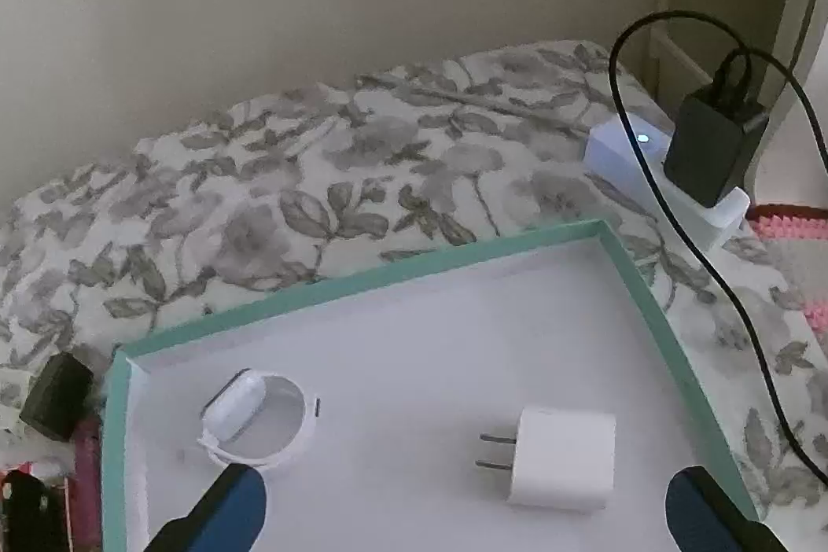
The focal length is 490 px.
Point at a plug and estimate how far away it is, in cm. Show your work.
Pixel: (559, 458)
Endpoints: (541, 506), (551, 409)
Size in pixels = sqrt((551 - 541)^2 + (506 - 409)^2) = 98 px
Actual size: about 4.1 cm
Depth = focal length * actual size / size in pixels = 490 * 4.1 / 98 = 20.5 cm
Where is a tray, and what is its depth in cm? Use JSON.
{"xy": [117, 425], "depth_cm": 21.3}
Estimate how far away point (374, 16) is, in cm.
41.0
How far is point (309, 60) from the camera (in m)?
0.428
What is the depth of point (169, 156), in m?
0.378
